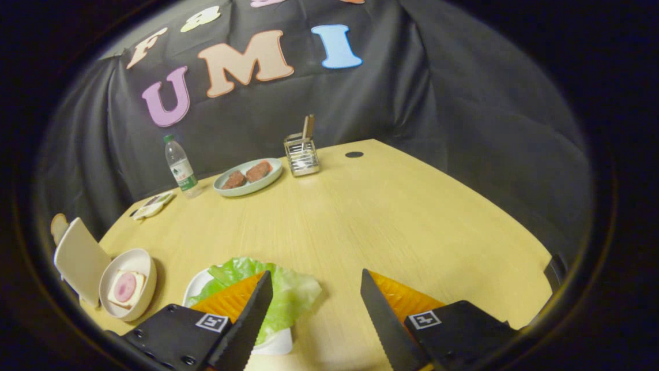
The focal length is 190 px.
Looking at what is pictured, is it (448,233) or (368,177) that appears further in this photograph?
(368,177)

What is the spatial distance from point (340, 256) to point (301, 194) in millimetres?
220

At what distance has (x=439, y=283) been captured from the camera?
6.34 inches

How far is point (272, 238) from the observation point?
0.29m

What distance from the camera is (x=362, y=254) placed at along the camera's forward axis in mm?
229

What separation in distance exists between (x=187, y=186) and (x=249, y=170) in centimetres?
22.2

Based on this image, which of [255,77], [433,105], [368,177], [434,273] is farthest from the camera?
[433,105]

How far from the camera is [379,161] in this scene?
20.97 inches

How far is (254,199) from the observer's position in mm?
426

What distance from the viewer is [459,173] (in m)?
0.80

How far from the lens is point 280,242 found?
0.28 meters

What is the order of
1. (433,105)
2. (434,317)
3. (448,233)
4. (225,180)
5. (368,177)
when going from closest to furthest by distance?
(434,317), (448,233), (368,177), (225,180), (433,105)

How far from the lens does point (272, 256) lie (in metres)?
0.24

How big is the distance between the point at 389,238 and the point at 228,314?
0.23 metres

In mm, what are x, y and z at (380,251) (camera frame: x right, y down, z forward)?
(68, 99, 229)

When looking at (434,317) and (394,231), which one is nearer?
(434,317)

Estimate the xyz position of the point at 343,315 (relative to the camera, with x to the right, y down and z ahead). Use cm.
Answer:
(1.6, 14.9, 14.6)

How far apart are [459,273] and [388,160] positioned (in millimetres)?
417

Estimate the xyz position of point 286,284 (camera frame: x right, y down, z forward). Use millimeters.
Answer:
(-43, 116, 167)

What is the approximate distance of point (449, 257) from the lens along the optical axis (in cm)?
19.1

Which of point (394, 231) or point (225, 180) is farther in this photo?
point (225, 180)

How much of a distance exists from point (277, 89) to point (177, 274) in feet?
2.68

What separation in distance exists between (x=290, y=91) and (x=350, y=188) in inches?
23.86
